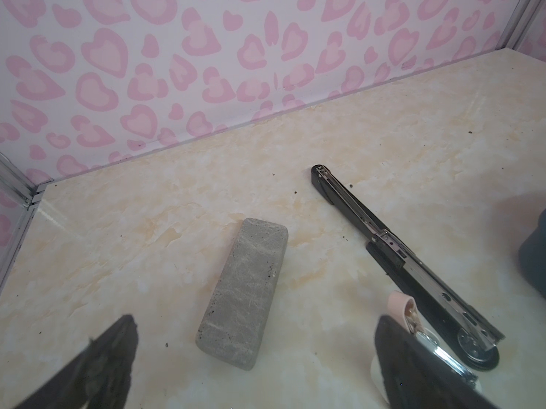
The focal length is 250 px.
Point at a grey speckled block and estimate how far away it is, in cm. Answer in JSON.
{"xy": [229, 336], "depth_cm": 26.1}
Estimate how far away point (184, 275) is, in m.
0.35
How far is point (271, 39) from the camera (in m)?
0.49
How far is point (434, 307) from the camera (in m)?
0.27
